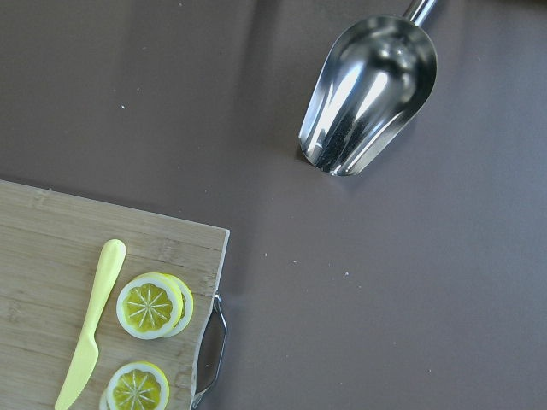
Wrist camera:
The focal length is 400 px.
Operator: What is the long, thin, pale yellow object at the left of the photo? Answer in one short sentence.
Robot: It is a pale yellow knife.
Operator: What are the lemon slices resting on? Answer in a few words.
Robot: A wooden cutting board
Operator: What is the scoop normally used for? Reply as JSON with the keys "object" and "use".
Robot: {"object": "scoop", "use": "scooping up loose items such as ice or dry food"}
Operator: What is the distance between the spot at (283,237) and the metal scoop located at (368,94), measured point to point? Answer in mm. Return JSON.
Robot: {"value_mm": 157}
